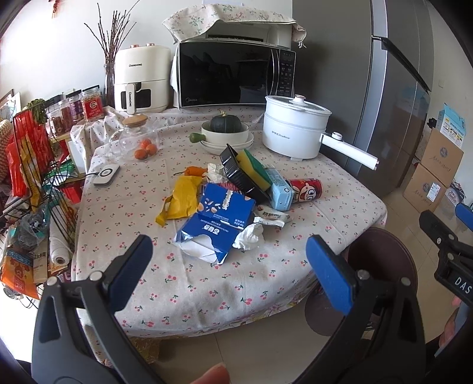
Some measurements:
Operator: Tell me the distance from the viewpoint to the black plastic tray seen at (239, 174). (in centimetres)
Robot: 32.7 centimetres, roughly.
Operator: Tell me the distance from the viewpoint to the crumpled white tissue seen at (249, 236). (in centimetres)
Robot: 27.7 centimetres, roughly.
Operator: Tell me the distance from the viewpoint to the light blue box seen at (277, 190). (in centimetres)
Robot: 34.6 centimetres, roughly.
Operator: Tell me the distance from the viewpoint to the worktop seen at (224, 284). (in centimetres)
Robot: 23.7 centimetres, roughly.
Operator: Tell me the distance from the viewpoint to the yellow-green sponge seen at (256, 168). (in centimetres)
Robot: 35.1 centimetres, roughly.
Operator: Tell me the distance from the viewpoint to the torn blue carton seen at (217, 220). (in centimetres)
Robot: 31.2 centimetres, roughly.
